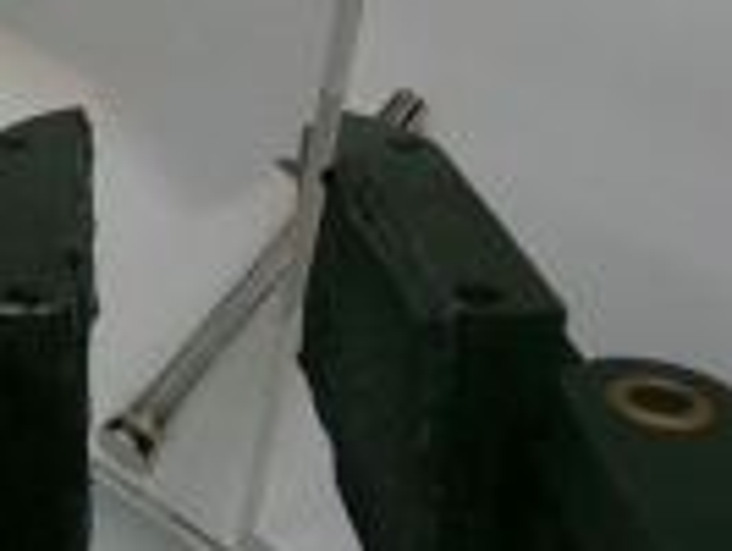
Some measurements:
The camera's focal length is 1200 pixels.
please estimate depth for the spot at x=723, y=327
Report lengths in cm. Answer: 16.5 centimeters
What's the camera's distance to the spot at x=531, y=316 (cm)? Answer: 7.8 centimeters
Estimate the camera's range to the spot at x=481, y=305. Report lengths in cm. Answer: 7.9 centimeters
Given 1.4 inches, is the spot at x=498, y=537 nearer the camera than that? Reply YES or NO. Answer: NO
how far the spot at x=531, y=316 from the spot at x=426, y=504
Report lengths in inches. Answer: 0.6 inches
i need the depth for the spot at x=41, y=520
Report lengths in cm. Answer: 7.8 centimeters
